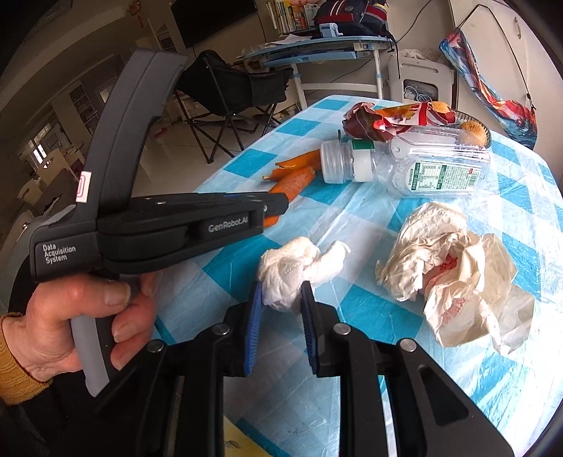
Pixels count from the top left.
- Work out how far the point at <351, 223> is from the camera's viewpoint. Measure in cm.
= 16.4
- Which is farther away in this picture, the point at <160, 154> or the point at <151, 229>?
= point at <160, 154>
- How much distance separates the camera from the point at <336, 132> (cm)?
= 26.8
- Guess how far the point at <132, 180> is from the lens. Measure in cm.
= 6.8
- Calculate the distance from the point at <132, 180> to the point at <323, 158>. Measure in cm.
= 14.0
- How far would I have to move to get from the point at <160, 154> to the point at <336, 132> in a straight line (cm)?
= 216.0
